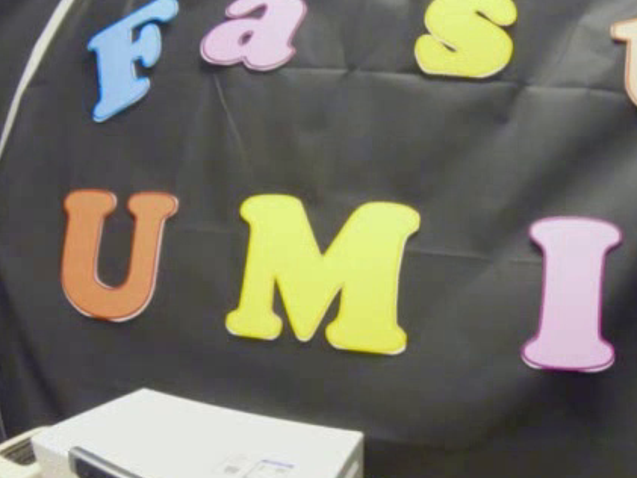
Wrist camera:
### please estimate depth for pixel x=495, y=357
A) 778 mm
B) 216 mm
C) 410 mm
A)

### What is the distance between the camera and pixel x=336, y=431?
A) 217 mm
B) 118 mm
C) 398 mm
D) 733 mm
D)

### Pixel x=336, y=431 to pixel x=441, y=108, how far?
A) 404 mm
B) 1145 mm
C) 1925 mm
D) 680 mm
D)

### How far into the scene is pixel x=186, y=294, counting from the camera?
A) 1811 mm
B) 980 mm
B)

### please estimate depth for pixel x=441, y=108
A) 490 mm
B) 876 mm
B)

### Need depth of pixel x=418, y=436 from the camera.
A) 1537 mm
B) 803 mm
B)

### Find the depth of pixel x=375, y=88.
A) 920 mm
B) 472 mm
A)

